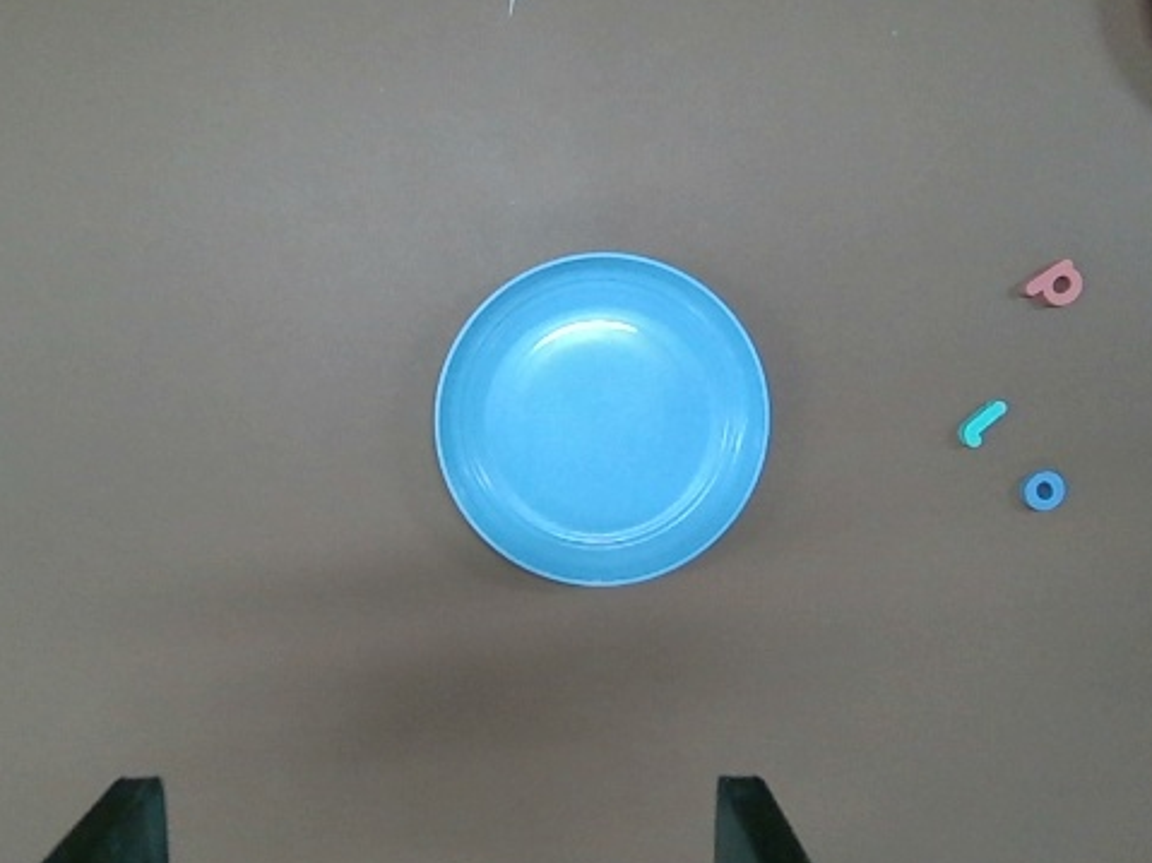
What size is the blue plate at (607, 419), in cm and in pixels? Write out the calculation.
Real span ≈ 19.9 cm
Edge pixels: (434, 419), (770, 419)
Span in the image = 770 - 434 = 336 px
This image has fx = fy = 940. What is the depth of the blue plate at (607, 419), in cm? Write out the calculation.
Distance = focal length × real span / span in the image = 940 × 19.9 / 336 = 55.7 cm
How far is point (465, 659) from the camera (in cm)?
58.8
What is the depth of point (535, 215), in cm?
56.1
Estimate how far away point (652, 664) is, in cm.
59.0
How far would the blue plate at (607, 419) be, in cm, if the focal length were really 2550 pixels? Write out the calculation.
Distance = focal length × real span / span in the image = 2550 × 19.9 / 336 = 151.0 cm
